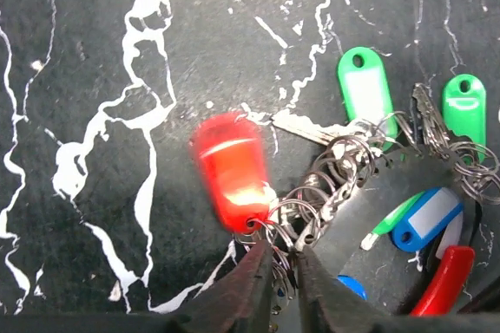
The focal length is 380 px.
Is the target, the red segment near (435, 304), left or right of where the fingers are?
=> Right.
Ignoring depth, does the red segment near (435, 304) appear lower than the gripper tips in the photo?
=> Yes.
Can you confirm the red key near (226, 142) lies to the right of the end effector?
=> No.
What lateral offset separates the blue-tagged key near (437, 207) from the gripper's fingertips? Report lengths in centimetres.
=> Right: 7.6 centimetres.
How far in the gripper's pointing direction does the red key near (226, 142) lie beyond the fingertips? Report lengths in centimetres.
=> 3.0 centimetres.
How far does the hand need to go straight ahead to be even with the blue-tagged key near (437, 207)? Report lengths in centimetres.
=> 3.6 centimetres.
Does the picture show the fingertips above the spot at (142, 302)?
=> Yes.
